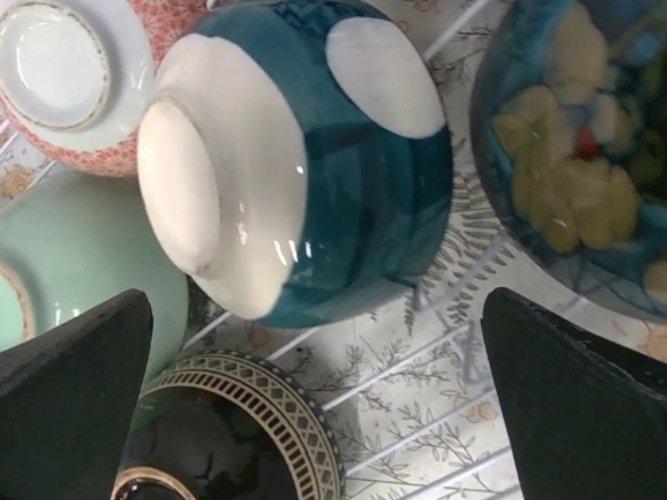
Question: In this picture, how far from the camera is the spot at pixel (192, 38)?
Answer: 0.17 meters

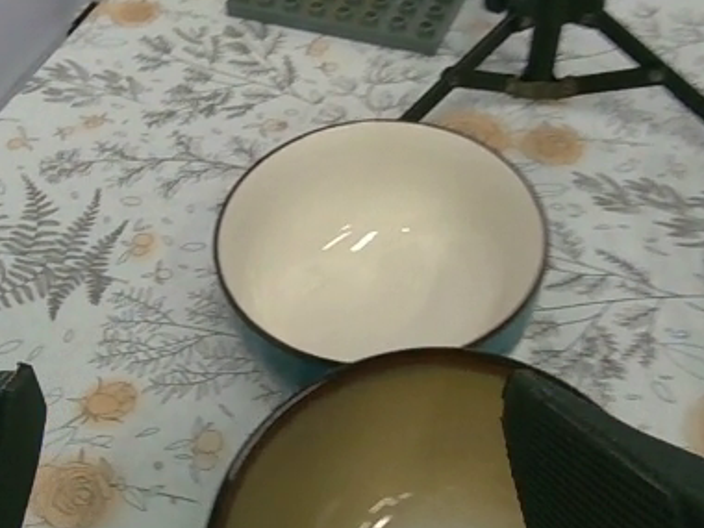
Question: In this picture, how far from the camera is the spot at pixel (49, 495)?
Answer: 0.28 meters

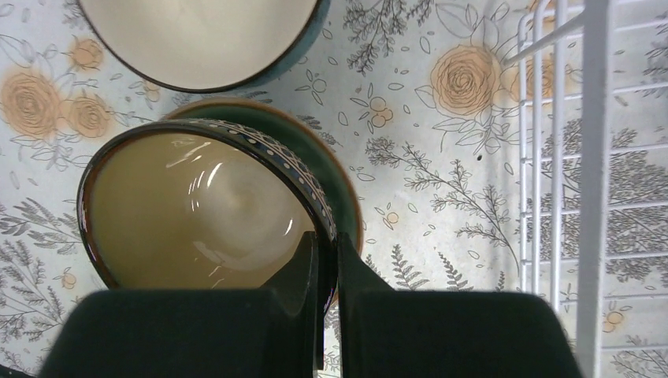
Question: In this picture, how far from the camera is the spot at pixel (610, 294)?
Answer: 0.22 meters

